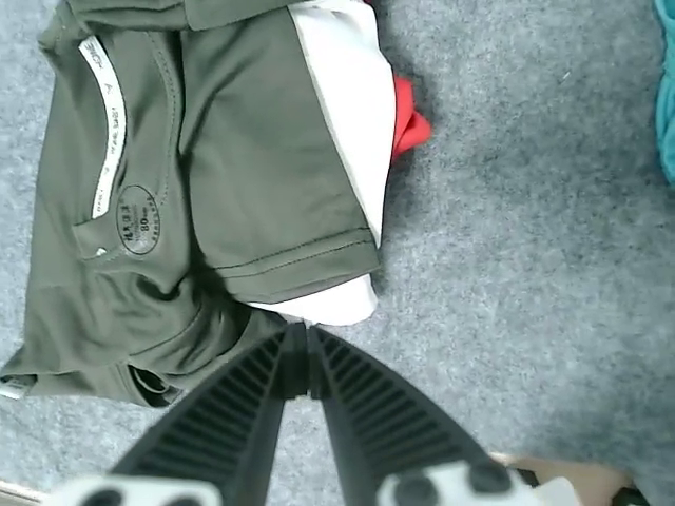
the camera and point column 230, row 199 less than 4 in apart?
no
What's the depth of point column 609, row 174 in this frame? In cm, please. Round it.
roughly 20 cm
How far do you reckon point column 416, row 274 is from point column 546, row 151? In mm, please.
roughly 75 mm
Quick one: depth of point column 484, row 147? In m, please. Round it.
roughly 0.20 m
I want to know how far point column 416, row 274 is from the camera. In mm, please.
roughly 214 mm
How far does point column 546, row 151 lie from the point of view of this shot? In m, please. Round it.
roughly 0.20 m
